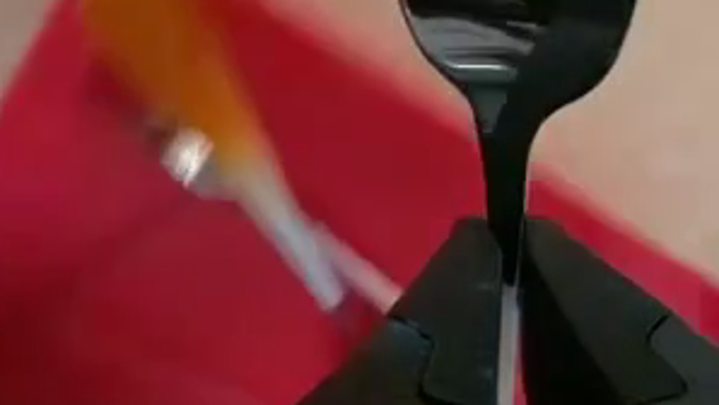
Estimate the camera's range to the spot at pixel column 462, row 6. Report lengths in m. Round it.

Around 0.09 meters.

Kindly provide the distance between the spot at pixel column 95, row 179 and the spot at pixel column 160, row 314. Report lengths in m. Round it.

Looks like 0.05 meters.

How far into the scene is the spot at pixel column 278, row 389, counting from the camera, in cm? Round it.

25 centimeters.

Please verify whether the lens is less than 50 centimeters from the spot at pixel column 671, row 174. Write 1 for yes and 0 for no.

1

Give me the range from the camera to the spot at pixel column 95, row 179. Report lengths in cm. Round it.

Somewhere near 21 centimeters.

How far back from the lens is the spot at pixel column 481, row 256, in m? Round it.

About 0.09 meters from the camera.

